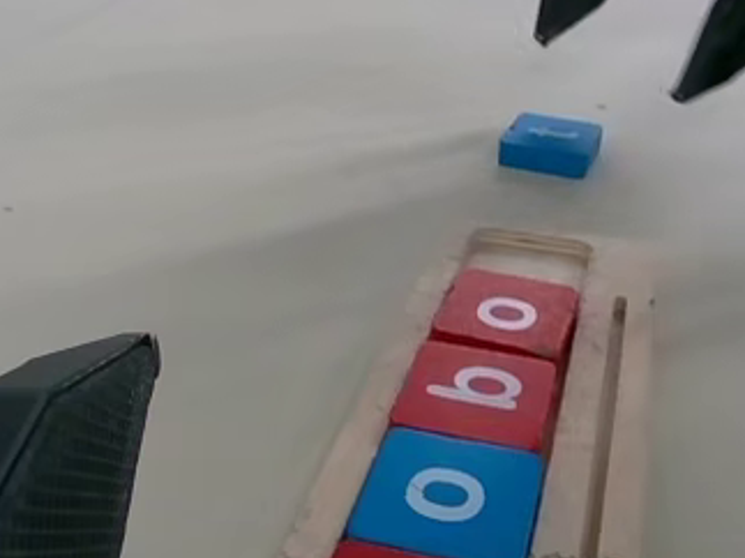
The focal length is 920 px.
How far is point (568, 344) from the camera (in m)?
0.205
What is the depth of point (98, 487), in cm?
8.2
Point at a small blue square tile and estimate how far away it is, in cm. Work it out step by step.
Location: (441, 496)
Endpoints: (366, 478), (537, 518)
Size in pixels = sqrt((537 - 366)^2 + (518 - 478)^2) = 176 px
Actual size: about 3.0 cm
Depth = focal length * actual size / size in pixels = 920 * 3.0 / 176 = 15.7 cm
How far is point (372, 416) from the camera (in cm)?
18.1
